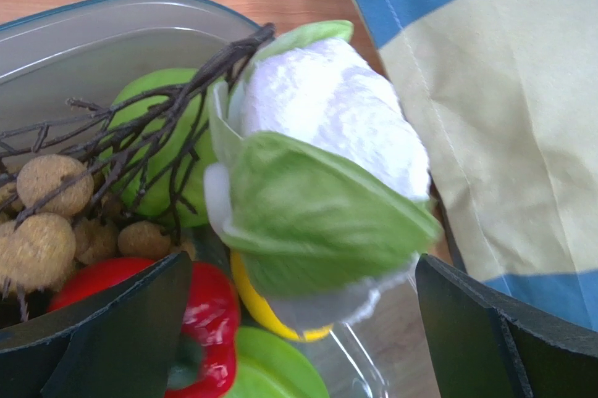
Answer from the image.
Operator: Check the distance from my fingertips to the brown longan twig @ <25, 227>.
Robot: 3.7 in
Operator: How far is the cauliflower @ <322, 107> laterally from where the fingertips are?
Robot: 0.2 in to the right
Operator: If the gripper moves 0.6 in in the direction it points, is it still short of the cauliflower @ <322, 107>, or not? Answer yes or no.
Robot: Yes
